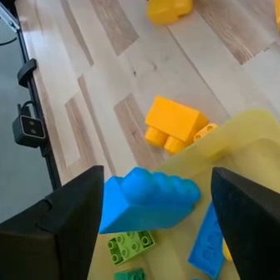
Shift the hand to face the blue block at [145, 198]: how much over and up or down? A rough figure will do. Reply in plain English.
The gripper is lined up with the blue block at [145, 198] once it moves 0.00 m to the left and 0.07 m down.
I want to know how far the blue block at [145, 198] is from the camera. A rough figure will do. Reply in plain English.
The depth of the blue block at [145, 198] is 0.22 m.
